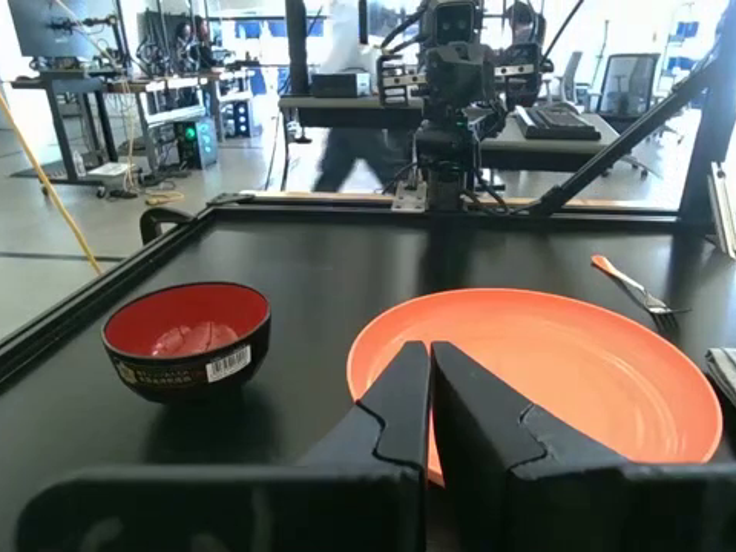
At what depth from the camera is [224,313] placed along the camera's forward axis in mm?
399

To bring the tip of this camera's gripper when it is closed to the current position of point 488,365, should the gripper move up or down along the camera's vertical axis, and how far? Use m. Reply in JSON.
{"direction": "down", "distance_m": 0.052}

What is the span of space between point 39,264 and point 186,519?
136.66 inches

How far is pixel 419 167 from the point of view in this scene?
792 millimetres

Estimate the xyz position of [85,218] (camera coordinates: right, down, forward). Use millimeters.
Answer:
(-2050, -416, 3654)

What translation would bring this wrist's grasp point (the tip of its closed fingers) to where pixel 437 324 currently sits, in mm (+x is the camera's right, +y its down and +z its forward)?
(48, 23, 328)

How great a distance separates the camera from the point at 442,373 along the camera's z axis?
8.7cm

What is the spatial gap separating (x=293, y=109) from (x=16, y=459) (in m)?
1.026

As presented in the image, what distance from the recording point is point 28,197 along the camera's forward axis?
425.7cm

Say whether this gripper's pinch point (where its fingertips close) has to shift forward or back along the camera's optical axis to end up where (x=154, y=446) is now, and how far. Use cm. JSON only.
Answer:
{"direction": "forward", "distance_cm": 23.0}

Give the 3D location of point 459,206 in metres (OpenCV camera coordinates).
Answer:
(0.141, -0.107, 0.761)

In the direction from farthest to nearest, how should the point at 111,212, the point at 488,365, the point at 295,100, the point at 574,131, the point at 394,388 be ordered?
the point at 111,212, the point at 295,100, the point at 574,131, the point at 488,365, the point at 394,388

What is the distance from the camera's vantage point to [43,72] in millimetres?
3729

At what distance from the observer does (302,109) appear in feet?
3.912

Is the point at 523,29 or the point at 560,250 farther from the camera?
the point at 560,250

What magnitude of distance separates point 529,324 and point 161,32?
465.4cm

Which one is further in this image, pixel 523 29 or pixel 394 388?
pixel 523 29

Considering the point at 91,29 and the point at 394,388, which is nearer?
the point at 394,388

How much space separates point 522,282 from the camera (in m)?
0.555

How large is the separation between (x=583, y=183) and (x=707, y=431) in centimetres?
50.4

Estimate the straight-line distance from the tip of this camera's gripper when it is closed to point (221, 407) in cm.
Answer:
30.4

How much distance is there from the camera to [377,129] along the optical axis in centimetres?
116.4

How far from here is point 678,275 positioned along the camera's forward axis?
0.566m

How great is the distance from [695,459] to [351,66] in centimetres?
109.3

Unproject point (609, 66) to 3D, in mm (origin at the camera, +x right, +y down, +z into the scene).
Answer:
(2063, -1788, 4153)

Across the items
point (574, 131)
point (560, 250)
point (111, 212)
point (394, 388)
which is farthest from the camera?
point (111, 212)

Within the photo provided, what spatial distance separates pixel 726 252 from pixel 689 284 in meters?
0.133
